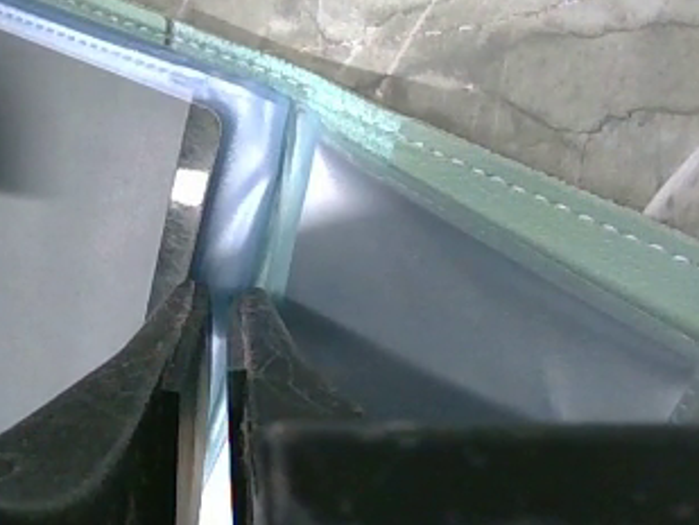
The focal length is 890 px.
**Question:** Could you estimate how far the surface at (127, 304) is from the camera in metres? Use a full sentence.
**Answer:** The range from the camera to the surface at (127, 304) is 0.158 m.

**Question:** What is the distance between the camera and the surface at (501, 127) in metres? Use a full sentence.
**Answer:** The photo places the surface at (501, 127) at a depth of 0.128 m.

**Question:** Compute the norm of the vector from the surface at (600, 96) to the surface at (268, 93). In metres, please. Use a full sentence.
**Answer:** The 3D distance between the surface at (600, 96) and the surface at (268, 93) comes to 0.049 m.

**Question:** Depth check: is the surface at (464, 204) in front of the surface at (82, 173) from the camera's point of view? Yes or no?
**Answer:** Yes.

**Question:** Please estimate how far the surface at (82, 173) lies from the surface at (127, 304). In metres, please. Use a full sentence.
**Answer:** The distance from the surface at (82, 173) to the surface at (127, 304) is 0.025 m.

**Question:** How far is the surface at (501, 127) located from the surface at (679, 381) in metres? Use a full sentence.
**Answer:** The vector from the surface at (501, 127) to the surface at (679, 381) has a length of 0.042 m.

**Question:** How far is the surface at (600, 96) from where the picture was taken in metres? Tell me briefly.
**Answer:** The surface at (600, 96) sits 0.122 m from the camera.

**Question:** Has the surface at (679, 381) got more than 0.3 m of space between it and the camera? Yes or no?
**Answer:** No.

